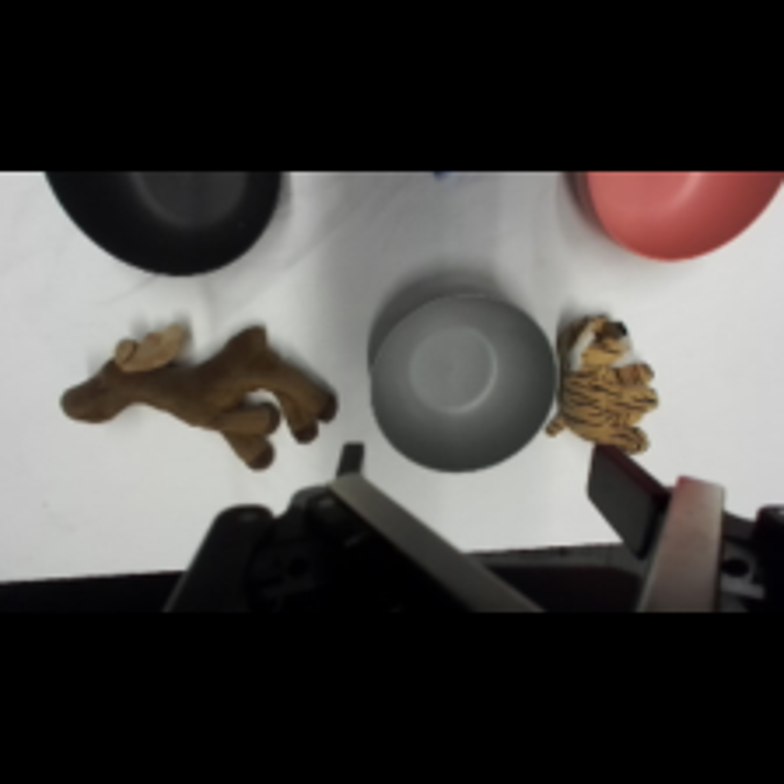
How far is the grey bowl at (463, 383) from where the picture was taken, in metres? 0.443
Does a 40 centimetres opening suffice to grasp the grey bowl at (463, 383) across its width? Yes.
